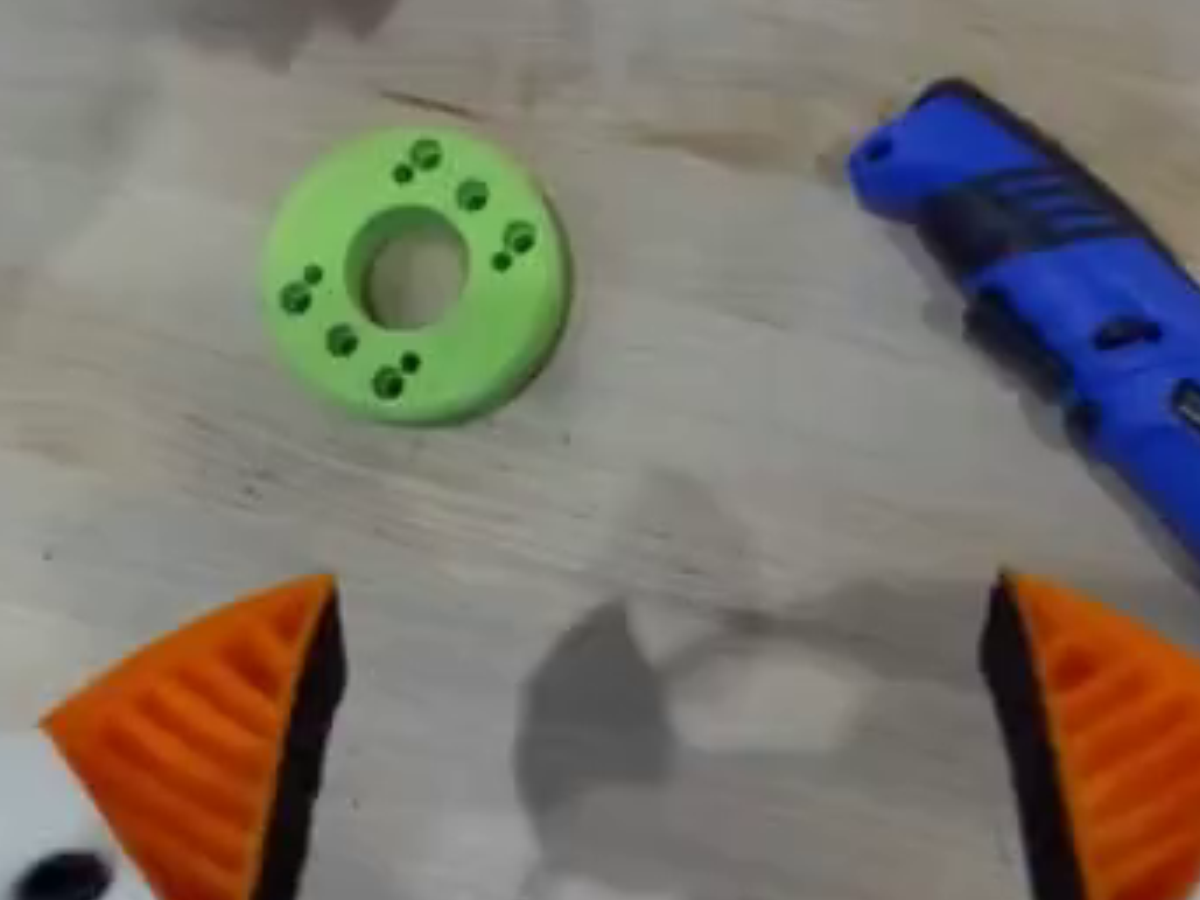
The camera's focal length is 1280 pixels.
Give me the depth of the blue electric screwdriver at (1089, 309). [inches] Around 13.2 inches.
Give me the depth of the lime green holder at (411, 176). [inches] Around 15.1 inches.
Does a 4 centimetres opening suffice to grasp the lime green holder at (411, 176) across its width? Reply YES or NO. NO.
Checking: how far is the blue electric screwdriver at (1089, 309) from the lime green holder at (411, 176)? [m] Around 0.199 metres.
